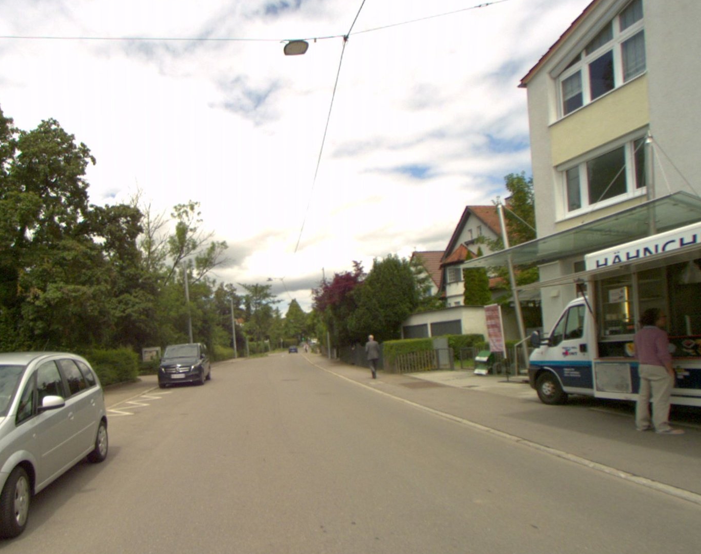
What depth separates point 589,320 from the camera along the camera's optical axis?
9340 mm

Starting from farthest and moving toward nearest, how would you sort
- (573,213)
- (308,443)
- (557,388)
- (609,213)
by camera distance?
1. (573,213)
2. (609,213)
3. (557,388)
4. (308,443)

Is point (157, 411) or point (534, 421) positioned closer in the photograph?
point (534, 421)

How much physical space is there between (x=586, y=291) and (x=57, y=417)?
8226 millimetres

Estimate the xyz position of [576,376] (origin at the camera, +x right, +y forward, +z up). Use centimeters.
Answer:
(385, 951, -187)

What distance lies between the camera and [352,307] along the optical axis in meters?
28.7

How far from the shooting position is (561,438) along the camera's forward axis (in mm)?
7926

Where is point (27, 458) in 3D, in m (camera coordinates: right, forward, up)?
(-2.95, 3.52, -1.64)

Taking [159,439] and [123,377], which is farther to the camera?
[123,377]

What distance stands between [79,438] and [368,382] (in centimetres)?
1420

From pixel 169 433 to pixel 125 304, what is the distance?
23.2 metres

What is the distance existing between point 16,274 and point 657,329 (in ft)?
61.2

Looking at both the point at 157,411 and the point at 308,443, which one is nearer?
the point at 308,443

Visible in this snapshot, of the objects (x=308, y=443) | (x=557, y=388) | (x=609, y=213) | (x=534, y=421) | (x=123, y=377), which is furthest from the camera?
(x=123, y=377)

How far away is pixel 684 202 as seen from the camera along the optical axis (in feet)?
42.1

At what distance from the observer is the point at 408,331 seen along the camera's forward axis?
2898 centimetres

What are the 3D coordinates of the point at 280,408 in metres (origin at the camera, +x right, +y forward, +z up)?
(-1.85, 11.82, -3.43)

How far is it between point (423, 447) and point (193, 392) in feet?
36.2

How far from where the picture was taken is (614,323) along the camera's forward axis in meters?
8.94

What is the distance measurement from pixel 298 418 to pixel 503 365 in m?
9.23

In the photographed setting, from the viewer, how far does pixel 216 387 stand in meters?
17.8

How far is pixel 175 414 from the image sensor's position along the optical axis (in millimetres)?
10893

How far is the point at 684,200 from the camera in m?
12.9
